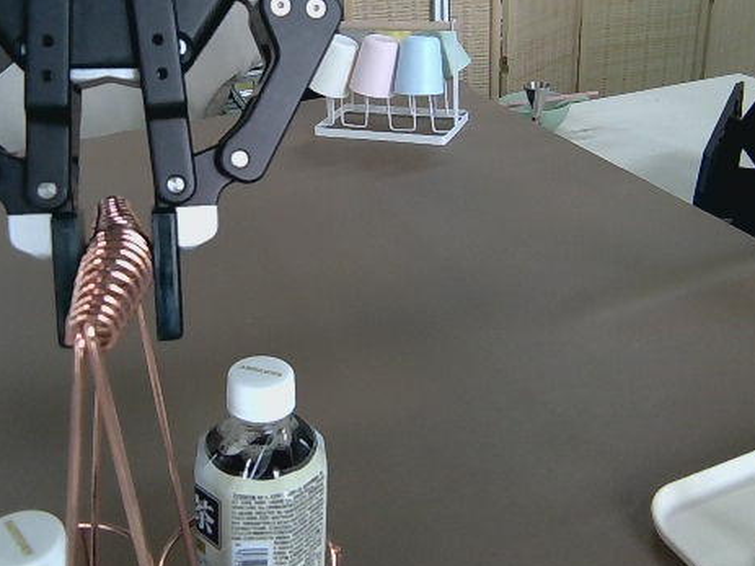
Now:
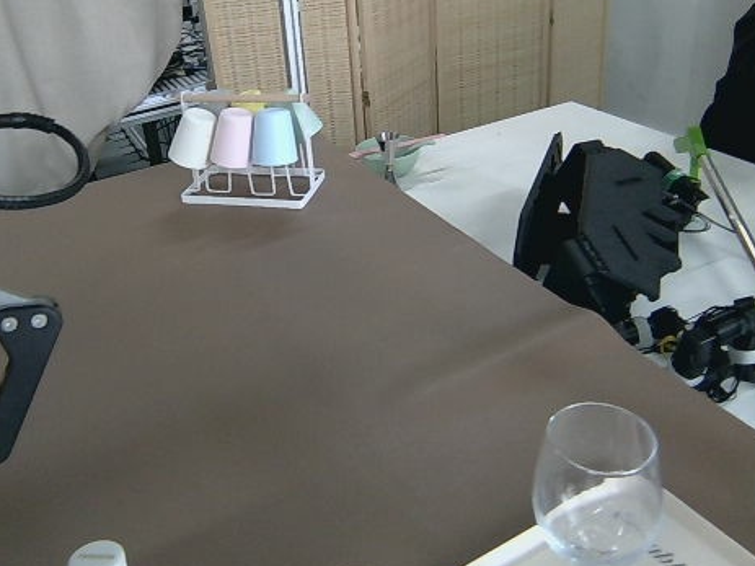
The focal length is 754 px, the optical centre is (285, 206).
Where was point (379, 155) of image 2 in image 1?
[524, 108]
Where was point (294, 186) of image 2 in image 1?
[437, 125]
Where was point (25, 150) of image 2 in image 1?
hidden
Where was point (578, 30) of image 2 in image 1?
[740, 12]
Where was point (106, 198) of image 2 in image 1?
hidden
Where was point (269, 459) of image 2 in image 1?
[420, 364]
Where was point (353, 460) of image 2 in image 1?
[517, 373]
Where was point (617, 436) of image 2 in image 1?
out of view
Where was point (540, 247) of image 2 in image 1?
[728, 186]
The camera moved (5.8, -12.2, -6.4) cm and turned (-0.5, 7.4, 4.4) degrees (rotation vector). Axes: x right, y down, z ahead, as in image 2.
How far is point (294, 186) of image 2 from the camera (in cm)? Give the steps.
Same point in image 1: (437, 125)
Lens distortion: small
Without the rotation = (437, 125) rotated by (0.5, -7.4, -4.4) degrees = (331, 112)
Parallax in y = 112 - 186 = -74 px
Pixels from centre = 112 - 206 = -94 px
Depth = (focal length * move down - pixels from centre * move ahead) / parallax = (754 * (-12.2) - (-94) * (-6.4)) / (-74) = (-9198.8 - 601.6) / (-74) = -9800.4 / (-74) = 132.4 cm
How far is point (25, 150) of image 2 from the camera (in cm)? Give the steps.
Same point in image 1: hidden, so can't triangulate
Depth by eye: about 197.3 cm
